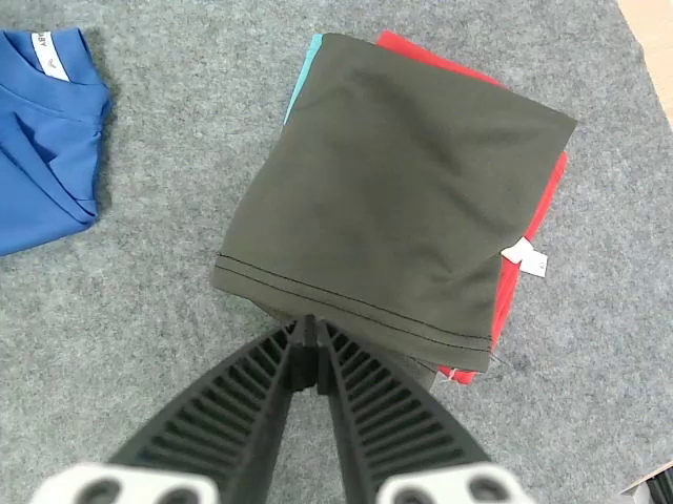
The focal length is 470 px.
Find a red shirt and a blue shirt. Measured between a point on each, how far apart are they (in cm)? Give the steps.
Red shirt: pixel (507, 288), depth ≈ 27.5 cm
Blue shirt: pixel (41, 158), depth ≈ 27.9 cm
Offset in the image plane ≈ 28.3 cm
Depth offset = 27.9 − 27.5 = 0.4 cm
Straight-line distance = √(offset in the image plane² + depth offset²) = √(28.3² + 0.4²) = 28.3 cm
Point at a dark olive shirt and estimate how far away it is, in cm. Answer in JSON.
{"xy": [399, 209], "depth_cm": 26.6}
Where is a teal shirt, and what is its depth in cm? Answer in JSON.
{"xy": [313, 55], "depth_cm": 29.9}
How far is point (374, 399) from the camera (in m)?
0.102
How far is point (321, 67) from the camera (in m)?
0.290
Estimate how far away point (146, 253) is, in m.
0.295
